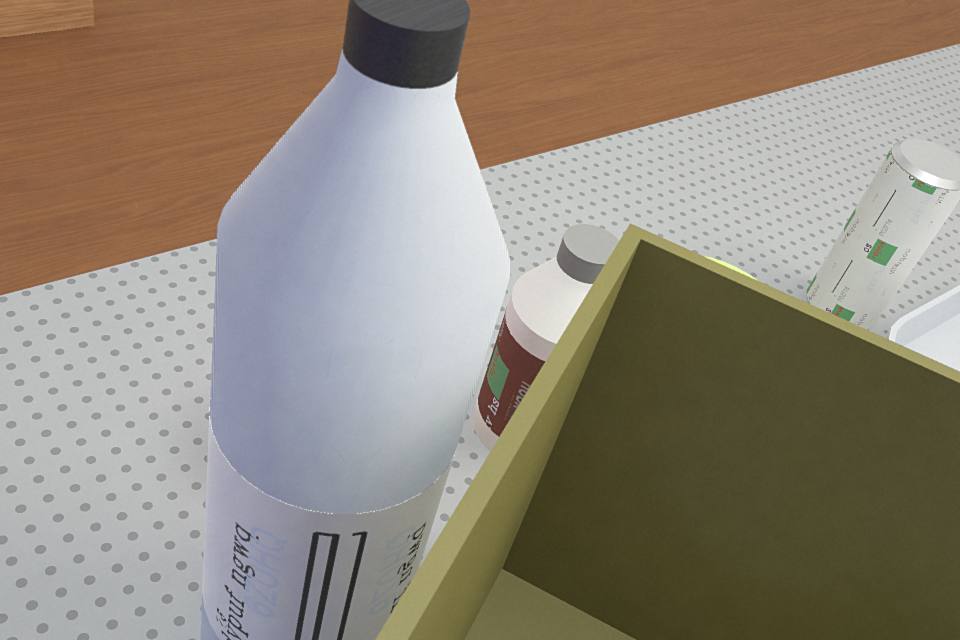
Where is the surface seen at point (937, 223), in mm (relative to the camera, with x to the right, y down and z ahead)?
(295, -62, 633)

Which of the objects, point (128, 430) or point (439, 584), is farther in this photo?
point (128, 430)

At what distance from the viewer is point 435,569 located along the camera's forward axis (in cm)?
23.4

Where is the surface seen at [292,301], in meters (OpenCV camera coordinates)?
(-0.050, -0.005, 0.262)

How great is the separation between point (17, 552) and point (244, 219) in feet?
0.87

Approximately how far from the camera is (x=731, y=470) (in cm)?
39.3

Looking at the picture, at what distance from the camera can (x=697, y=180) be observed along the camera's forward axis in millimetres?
804

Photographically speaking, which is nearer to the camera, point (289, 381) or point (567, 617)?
point (289, 381)

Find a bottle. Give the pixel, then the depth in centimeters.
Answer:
[347, 338], 26.3 centimeters

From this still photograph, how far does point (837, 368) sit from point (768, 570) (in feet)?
0.37

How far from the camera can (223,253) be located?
27.6 centimetres

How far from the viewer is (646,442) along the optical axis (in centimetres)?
40.3

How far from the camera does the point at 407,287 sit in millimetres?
262

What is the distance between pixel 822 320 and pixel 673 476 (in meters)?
0.10

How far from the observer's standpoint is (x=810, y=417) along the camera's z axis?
0.36m

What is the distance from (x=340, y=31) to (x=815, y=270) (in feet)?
5.92

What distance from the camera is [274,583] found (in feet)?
1.14

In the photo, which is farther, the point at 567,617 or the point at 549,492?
the point at 567,617
